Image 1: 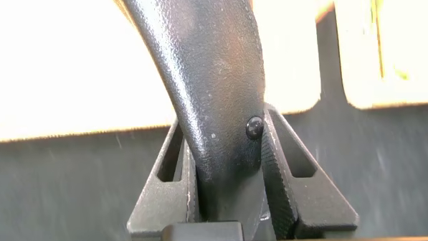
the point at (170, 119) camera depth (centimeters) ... 26
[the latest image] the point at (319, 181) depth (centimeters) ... 8
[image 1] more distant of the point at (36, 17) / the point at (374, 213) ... point at (374, 213)
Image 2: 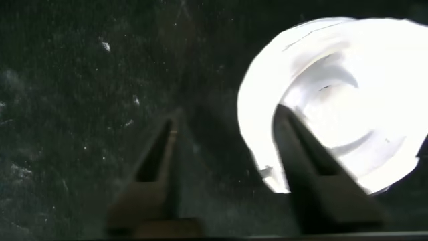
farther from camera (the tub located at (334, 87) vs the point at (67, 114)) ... point at (67, 114)
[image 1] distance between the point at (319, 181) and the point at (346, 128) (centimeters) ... 28
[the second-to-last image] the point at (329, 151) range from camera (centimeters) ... 31
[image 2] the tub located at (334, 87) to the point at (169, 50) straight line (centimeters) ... 10
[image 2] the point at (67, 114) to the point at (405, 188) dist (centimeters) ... 25
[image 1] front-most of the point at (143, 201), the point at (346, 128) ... point at (143, 201)
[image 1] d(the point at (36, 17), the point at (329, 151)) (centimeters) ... 39
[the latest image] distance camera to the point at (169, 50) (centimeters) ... 13
